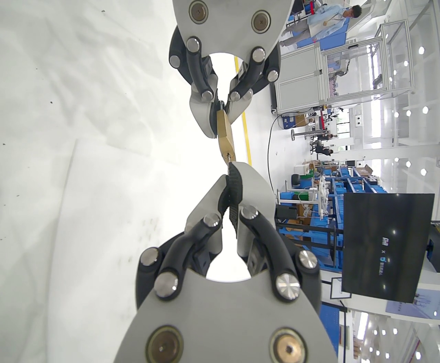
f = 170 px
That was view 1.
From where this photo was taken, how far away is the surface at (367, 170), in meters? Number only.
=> 4.96
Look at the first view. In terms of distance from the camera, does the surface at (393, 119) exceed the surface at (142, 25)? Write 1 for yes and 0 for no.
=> 1
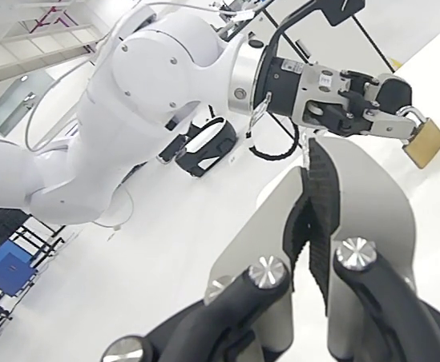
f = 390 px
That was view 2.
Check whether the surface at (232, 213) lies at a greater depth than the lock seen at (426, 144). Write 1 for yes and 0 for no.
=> 1
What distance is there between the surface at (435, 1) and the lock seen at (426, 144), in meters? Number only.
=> 3.00
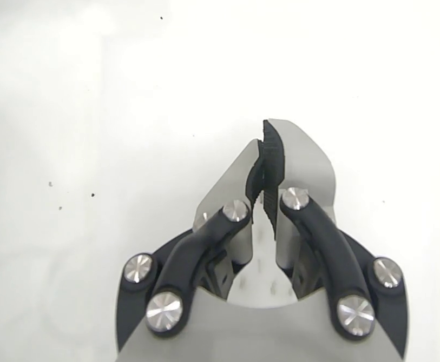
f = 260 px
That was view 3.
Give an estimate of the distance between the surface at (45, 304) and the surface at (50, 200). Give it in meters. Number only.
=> 0.06
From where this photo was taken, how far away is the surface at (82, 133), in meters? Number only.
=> 0.18
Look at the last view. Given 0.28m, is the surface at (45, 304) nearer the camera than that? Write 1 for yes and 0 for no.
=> 1
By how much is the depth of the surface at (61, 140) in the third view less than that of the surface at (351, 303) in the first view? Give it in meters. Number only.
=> 2.22
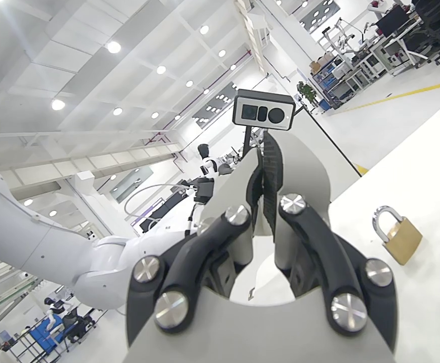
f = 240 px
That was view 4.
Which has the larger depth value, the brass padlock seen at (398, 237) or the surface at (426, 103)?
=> surface at (426, 103)
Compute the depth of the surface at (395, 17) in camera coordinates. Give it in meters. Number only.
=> 3.47
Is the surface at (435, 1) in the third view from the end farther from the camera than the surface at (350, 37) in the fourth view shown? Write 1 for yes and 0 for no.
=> 0
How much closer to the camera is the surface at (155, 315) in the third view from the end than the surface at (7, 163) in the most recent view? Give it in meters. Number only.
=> 1.79
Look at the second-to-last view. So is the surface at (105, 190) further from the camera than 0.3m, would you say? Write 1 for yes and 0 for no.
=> 0
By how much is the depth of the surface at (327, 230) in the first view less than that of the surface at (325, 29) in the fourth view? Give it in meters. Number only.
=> 3.26
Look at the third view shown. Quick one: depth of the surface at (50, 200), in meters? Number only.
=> 0.18
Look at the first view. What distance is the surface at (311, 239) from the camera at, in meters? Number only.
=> 2.45
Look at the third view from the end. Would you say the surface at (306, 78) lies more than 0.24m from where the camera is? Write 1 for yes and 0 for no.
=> 1
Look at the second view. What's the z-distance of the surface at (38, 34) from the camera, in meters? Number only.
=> 6.22
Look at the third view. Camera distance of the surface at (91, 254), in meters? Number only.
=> 0.17
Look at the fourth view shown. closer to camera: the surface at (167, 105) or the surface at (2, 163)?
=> surface at (2, 163)
